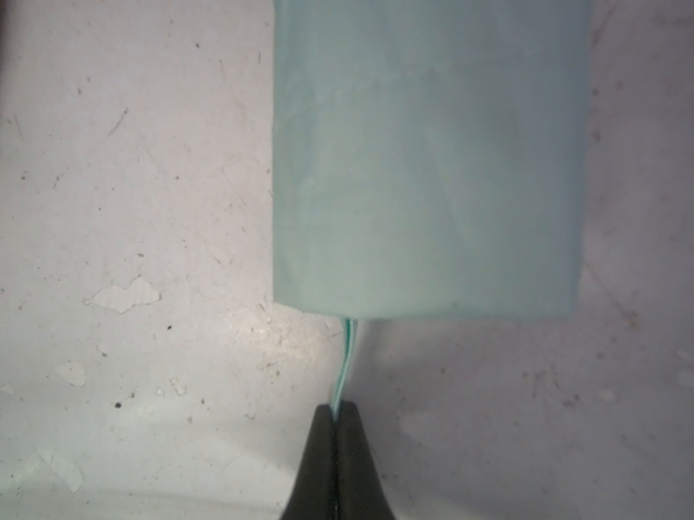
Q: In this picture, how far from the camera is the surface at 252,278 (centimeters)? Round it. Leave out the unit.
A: 10
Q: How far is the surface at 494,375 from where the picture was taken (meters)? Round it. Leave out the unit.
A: 0.09
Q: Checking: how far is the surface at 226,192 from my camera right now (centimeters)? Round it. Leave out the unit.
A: 10
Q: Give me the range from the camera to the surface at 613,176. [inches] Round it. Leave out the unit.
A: 3
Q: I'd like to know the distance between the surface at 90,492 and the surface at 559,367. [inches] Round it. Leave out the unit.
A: 8
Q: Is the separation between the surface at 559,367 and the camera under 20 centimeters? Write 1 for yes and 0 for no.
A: 1
